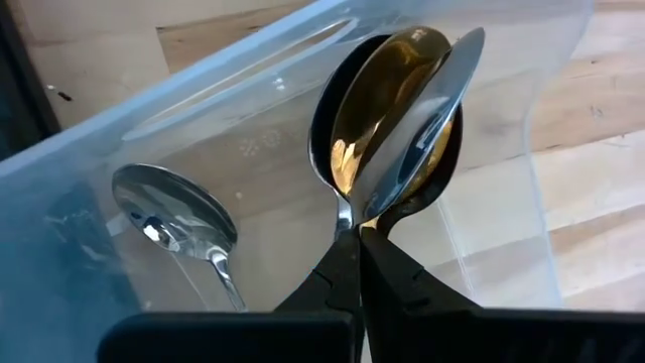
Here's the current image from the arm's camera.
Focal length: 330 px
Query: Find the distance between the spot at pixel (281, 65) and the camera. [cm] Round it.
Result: The depth is 13 centimeters.
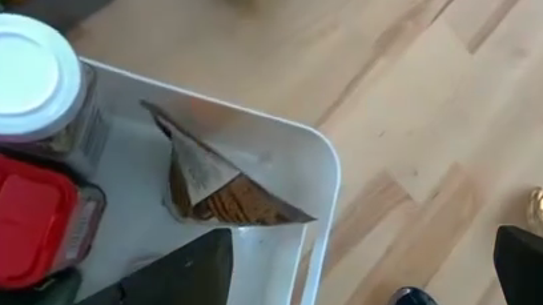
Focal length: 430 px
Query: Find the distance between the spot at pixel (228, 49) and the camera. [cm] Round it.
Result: The depth is 30 centimeters.
